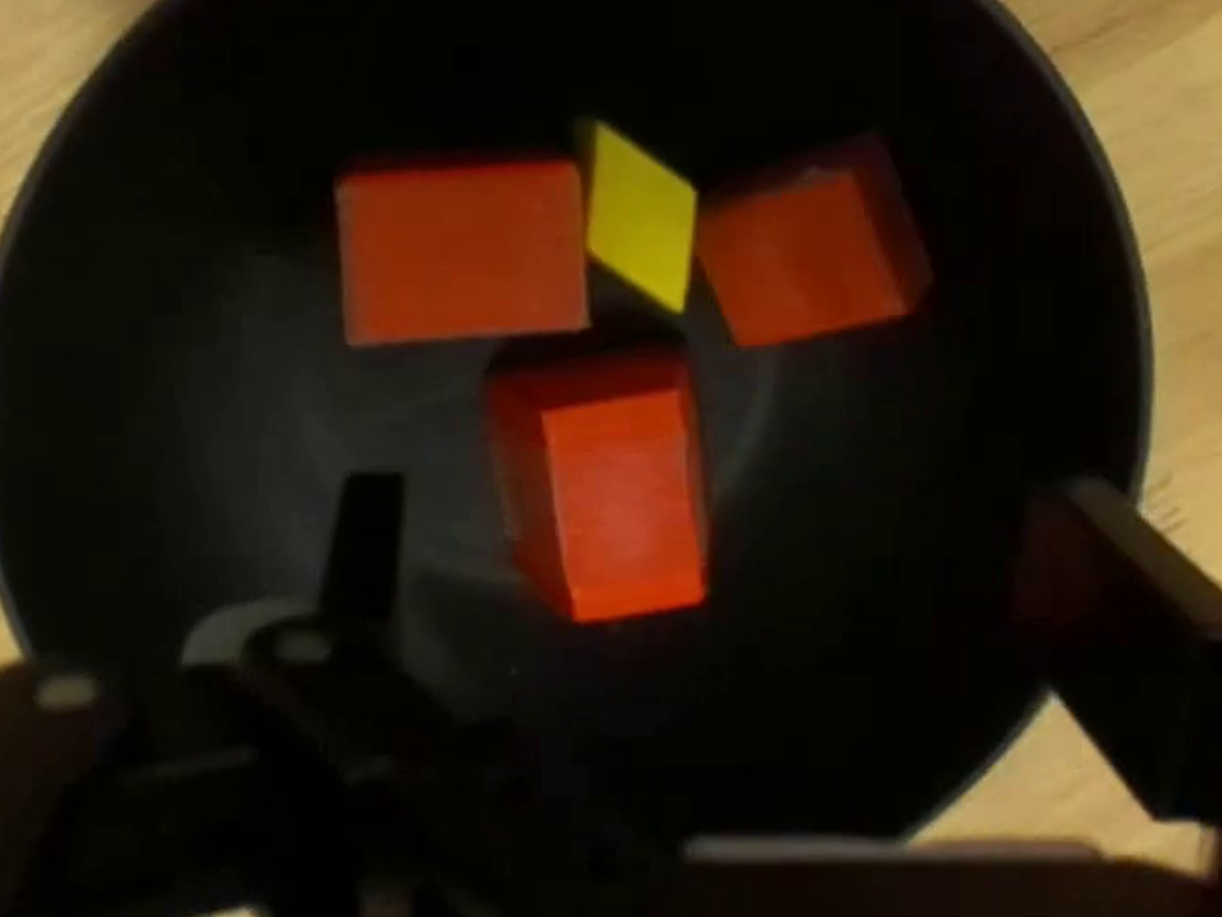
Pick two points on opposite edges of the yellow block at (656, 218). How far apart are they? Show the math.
Actual size: about 1.7 cm
Opposite edges: (589, 218), (694, 218)
Size in the image = 694 - 589 = 105 px
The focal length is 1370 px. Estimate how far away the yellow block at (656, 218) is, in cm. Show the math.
Depth = focal length * actual size / size in the image = 1370 * 1.7 / 105 = 22.2 cm
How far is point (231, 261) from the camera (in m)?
0.24
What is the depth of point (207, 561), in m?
0.25
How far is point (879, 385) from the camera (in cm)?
25.0
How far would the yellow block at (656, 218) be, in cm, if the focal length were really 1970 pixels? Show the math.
Depth = focal length * actual size / size in the image = 1970 * 1.7 / 105 = 31.9 cm
